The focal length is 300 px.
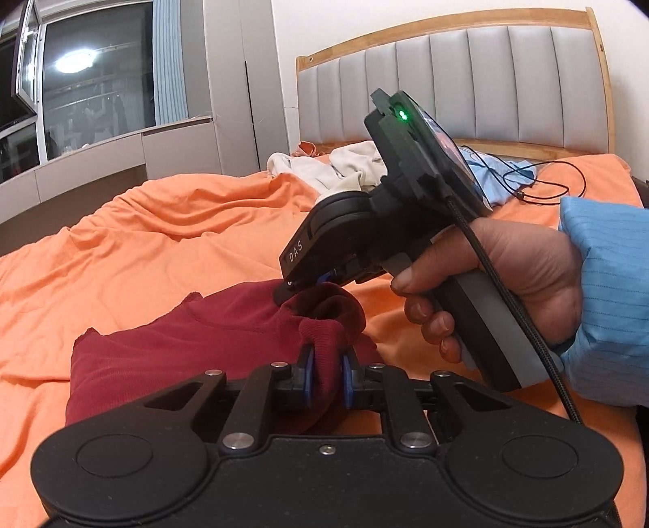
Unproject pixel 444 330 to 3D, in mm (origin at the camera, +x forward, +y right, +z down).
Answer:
(158, 64, 28)

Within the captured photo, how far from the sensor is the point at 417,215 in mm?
157

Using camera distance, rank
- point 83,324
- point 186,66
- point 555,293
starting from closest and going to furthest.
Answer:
1. point 555,293
2. point 83,324
3. point 186,66

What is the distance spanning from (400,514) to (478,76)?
115.3 centimetres

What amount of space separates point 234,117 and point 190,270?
160.6cm

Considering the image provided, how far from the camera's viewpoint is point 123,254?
622 millimetres

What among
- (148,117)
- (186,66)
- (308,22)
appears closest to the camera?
(308,22)

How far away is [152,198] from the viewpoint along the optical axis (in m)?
0.731

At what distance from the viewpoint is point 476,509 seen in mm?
37

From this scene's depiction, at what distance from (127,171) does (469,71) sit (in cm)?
176.1

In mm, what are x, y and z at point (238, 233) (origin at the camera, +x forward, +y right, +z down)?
(622, -191, -98)

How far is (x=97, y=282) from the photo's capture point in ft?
1.589

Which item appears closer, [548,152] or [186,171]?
[548,152]

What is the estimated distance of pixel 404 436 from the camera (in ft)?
0.202

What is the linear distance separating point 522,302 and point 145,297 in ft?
1.612

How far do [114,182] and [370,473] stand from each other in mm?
1915

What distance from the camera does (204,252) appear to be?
54.3 centimetres

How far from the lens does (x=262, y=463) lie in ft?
0.174

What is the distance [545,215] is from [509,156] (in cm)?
45.9

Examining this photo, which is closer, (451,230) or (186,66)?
(451,230)

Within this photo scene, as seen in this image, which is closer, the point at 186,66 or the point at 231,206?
the point at 231,206

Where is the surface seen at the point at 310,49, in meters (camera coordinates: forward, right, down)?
(1.504, -0.113, -1.444)

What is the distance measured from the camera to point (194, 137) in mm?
1557
